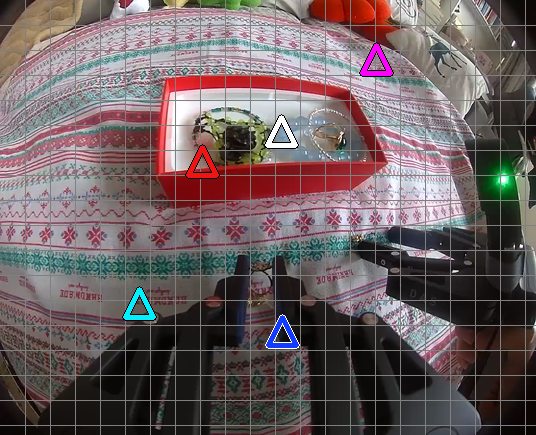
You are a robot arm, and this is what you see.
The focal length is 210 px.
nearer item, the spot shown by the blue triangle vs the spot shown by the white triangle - the spot shown by the blue triangle
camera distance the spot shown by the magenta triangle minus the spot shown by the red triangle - 16 centimetres
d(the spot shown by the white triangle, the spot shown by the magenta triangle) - 37 centimetres
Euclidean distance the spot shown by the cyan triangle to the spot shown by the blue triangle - 11 centimetres
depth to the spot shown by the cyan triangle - 12 centimetres
